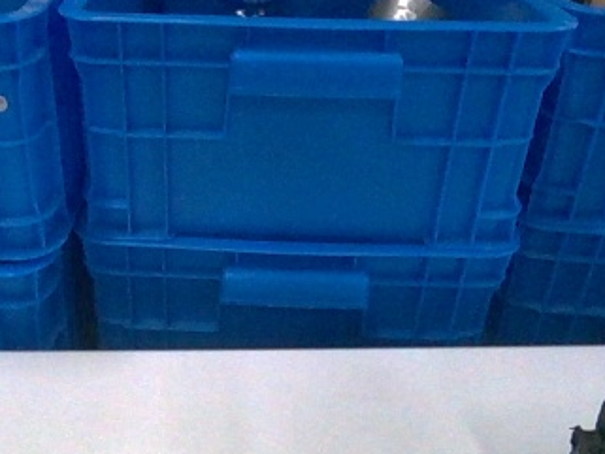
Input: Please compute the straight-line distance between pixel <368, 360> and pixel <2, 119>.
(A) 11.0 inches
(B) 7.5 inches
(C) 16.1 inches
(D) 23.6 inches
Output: A
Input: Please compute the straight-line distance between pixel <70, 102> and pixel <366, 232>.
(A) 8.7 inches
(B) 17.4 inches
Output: A
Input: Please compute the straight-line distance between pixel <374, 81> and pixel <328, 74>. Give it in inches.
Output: 1.1 inches
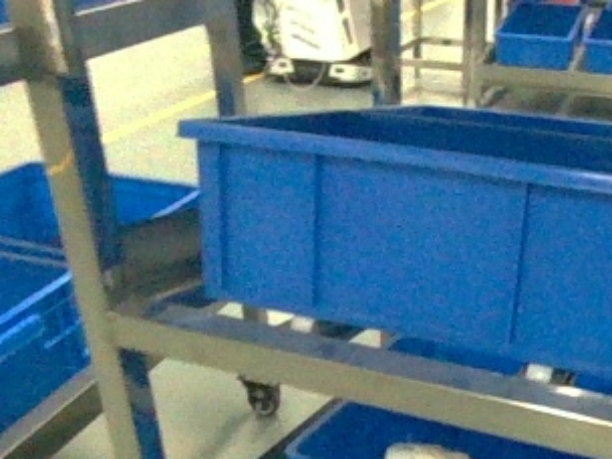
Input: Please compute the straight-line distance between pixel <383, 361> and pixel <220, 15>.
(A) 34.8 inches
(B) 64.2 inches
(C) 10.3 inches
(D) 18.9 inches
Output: A
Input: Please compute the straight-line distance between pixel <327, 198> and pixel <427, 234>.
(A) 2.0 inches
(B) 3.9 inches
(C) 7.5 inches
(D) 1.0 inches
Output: B
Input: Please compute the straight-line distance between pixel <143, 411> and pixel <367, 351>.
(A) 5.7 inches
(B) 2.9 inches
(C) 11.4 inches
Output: C
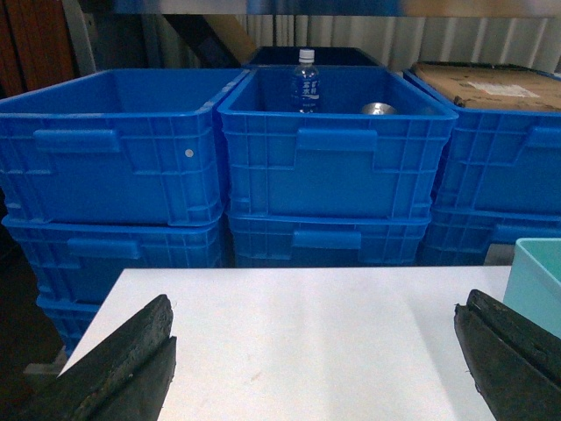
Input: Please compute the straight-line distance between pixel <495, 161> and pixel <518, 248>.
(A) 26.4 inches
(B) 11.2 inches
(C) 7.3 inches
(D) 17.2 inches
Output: C
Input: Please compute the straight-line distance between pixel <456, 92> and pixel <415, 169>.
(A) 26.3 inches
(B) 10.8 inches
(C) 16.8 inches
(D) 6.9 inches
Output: D
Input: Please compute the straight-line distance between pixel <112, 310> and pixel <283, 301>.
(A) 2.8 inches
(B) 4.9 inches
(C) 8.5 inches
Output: C
